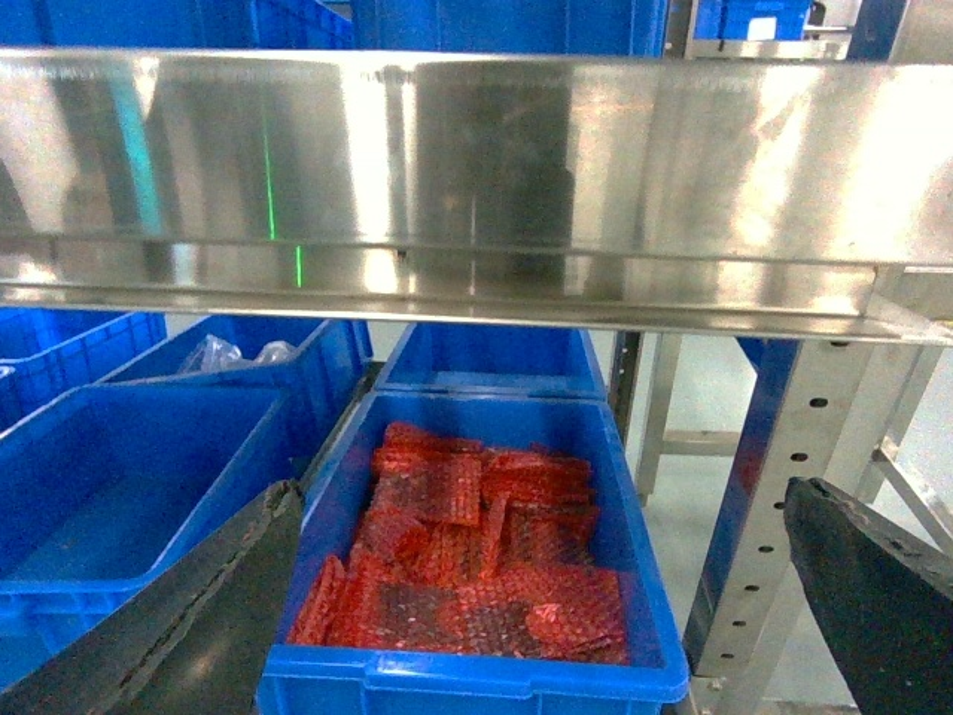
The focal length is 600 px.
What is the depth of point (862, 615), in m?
0.082
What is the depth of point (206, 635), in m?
0.071
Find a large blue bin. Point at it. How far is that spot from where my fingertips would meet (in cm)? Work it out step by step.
Where the fingertips would meet: at (537, 505), depth ≈ 10.1 cm
Large blue bin: at (438, 356), depth ≈ 133.5 cm
Forward = object depth − fingertip depth = 133.5 − 10.1 = 123.4 cm
Right of the fingertips ≈ -11.1 cm
Down from the fingertips ≈ -5.2 cm
Distance = √(forward² + right² + down²) = √(123.4² + (-11.1)² + (-5.2)²) = 124.0 cm
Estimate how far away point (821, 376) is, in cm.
40.8
